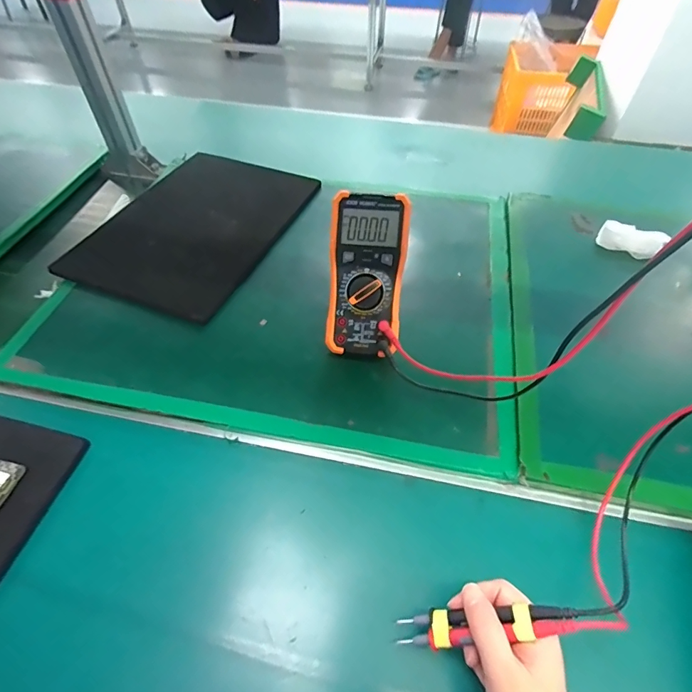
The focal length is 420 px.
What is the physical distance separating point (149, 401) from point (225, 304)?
0.15 meters

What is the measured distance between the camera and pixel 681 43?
1.10 meters

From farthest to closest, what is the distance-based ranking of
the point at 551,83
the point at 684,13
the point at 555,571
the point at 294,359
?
the point at 551,83
the point at 684,13
the point at 294,359
the point at 555,571

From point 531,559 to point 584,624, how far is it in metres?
0.11

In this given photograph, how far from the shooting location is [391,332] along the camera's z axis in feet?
1.45

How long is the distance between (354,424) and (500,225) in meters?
0.40

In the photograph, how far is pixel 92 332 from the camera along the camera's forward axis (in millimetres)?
518

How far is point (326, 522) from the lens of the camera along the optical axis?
41.7 centimetres

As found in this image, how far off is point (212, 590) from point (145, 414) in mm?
190

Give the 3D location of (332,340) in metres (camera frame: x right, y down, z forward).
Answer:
(-0.015, -0.006, 0.463)

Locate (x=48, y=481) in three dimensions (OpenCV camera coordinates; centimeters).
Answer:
(-29.0, 13.2, 40.7)

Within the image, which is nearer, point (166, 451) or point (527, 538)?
point (527, 538)

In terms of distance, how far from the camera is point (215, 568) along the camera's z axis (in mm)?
400

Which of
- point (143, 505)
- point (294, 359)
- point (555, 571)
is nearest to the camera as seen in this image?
point (555, 571)

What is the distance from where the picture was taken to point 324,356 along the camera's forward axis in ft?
1.63

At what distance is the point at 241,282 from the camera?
1.847 feet

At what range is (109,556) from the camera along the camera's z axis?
39.2 centimetres

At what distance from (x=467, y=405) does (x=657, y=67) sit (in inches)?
51.41

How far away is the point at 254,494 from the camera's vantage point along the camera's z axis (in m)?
0.43

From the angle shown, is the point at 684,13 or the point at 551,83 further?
the point at 551,83

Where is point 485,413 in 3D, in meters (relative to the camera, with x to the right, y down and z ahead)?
(0.148, 0.071, 0.443)

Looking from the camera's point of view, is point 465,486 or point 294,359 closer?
point 465,486

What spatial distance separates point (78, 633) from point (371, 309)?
39.5cm
